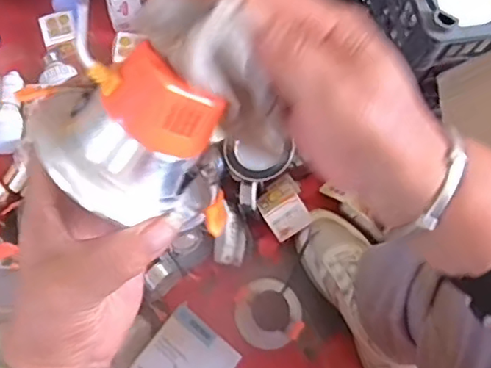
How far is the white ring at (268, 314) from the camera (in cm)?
76.7
